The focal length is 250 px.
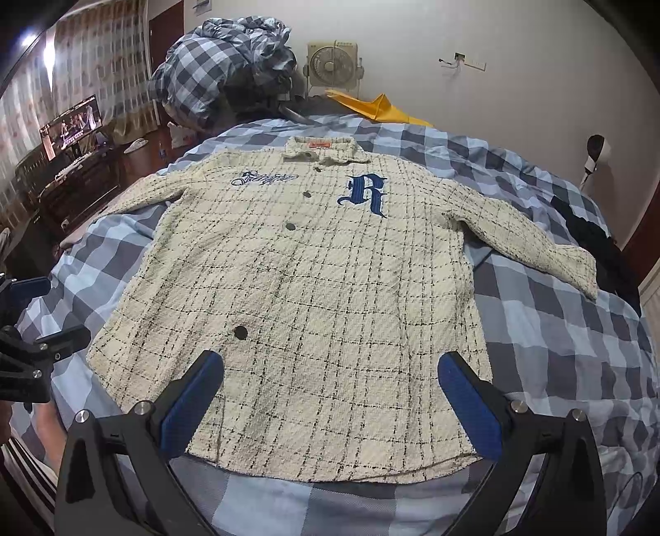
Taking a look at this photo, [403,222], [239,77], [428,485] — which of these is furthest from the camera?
[239,77]

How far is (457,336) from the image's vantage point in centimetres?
27.0

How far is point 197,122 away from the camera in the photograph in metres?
1.15

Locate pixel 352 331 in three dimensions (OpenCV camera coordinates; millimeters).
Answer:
(25, 57, 283)

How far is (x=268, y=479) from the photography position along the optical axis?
17.9cm

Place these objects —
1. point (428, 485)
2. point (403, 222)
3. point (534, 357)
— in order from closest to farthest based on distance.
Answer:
1. point (428, 485)
2. point (534, 357)
3. point (403, 222)

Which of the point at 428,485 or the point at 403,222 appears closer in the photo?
the point at 428,485

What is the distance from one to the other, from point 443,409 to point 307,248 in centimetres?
27.6

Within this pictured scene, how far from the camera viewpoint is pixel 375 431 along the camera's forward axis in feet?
0.70

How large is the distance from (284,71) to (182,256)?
4.525ft

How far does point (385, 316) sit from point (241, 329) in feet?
0.54

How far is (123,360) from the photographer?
0.23 m

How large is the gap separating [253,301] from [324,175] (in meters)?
0.35

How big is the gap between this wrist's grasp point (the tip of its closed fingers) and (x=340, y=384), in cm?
13.6

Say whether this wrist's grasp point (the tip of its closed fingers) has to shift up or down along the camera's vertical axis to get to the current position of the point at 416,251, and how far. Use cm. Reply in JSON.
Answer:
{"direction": "up", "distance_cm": 8.1}

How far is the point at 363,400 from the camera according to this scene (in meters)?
0.23

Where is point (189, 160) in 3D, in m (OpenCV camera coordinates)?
(-0.418, -0.358, 0.611)

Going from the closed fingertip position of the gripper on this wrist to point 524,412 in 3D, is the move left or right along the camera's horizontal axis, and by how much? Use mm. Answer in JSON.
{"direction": "right", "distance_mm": 62}

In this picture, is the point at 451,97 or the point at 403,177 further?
the point at 451,97

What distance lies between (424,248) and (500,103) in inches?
76.91

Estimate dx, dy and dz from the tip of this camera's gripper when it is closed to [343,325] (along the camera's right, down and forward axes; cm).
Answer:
(1.4, 1.5, 15.9)

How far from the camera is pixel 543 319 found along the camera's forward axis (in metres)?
0.30

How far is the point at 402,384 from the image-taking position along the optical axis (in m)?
0.24

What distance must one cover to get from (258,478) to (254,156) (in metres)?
0.67

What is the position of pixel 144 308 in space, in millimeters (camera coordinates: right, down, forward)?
(-261, 38, 288)

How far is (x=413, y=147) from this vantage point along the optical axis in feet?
2.17

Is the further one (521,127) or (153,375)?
(521,127)
